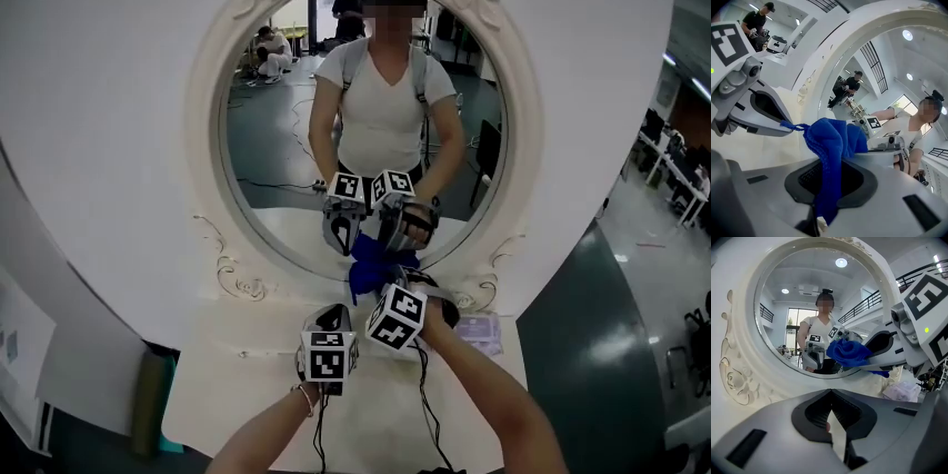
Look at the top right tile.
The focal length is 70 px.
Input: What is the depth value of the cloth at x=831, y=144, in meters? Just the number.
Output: 0.086
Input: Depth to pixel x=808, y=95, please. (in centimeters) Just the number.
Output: 24.1
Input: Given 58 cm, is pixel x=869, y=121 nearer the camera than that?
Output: Yes.
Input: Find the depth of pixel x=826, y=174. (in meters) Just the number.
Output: 0.071
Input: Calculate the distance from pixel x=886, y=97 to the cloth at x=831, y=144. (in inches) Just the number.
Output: 279.2
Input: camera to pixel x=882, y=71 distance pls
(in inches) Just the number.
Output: 138.8
